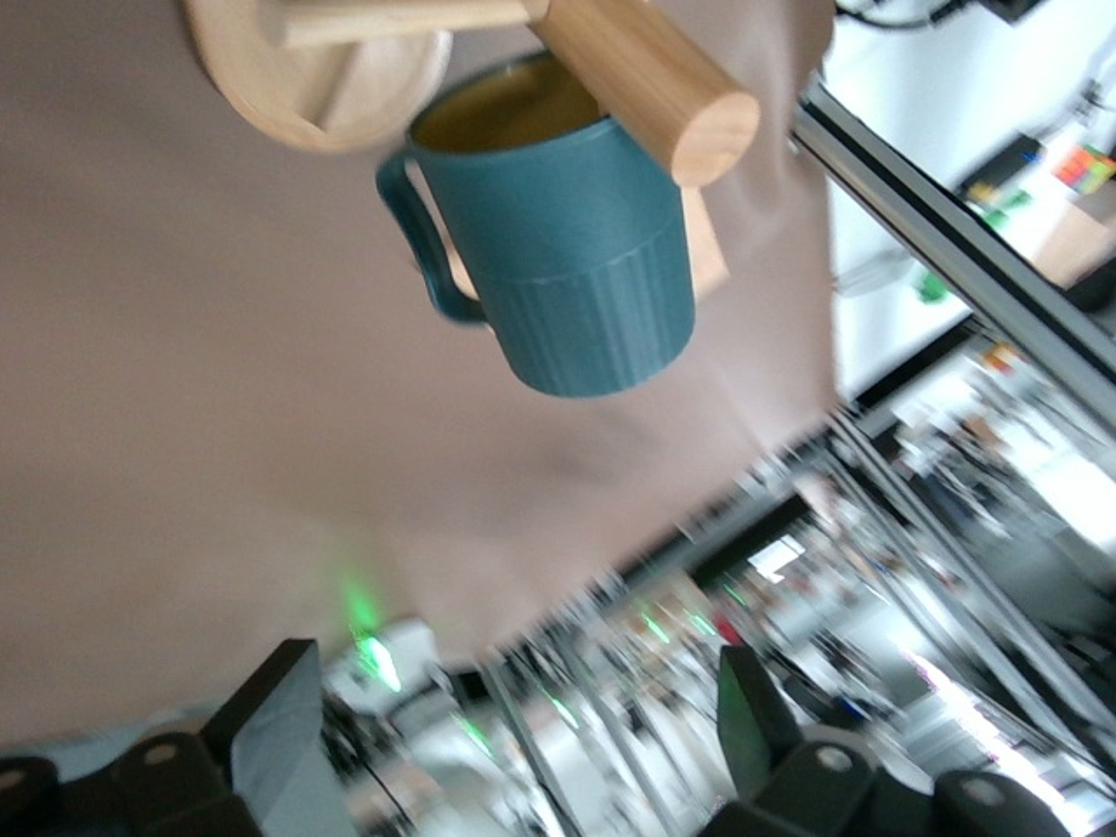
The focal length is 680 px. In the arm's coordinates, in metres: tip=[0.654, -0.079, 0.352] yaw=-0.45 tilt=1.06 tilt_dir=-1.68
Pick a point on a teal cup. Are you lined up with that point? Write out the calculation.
Teal cup: at (564, 222)
Going straight down, the gripper lands: above the image
Error right in the image: about 0.072 m
Error up in the image: about 0.033 m (measured parallel to the ground, though from here the point appears below the landing spot)
Image right, in the arm's axes = (cos(yaw), sin(yaw)) = (cos(-0.45), sin(-0.45)) = (0.900, -0.435)
Image up, in the arm's axes = (-sin(yaw), cos(yaw)) = (0.435, 0.900)
Move = error right * image right + error up * image up = 0.072 * (0.900, -0.435) + 0.033 * (0.435, 0.900) = (0.079, -0.002) m
Target = tip + move = (0.654, -0.079) + (0.079, -0.002) = (0.733, -0.081) m
Distance to move = sqrt(0.079^2 + (-0.002)^2) = 0.079 m
Lined up (within 0.02 m)? 0.079 >= 0.02, so no
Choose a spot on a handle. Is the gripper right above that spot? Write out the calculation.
Handle: at (396, 190)
Going straight down, the gripper lands: above the image
Error right in the image: about 0.047 m
Error up in the image: about -0.006 m
Image right, in the arm's axes = (cos(yaw), sin(yaw)) = (cos(-0.45), sin(-0.45)) = (0.900, -0.435)
Image up, in the arm's axes = (-sin(yaw), cos(yaw)) = (0.435, 0.900)
Move = error right * image right + error up * image up = 0.047 * (0.900, -0.435) + (-0.006) * (0.435, 0.900) = (0.040, -0.026) m
Target = tip + move = (0.654, -0.079) + (0.040, -0.026) = (0.694, -0.105) m
Distance to move = sqrt(0.040^2 + (-0.026)^2) = 0.048 m
Lined up (within 0.02 m)? 0.048 >= 0.02, so no
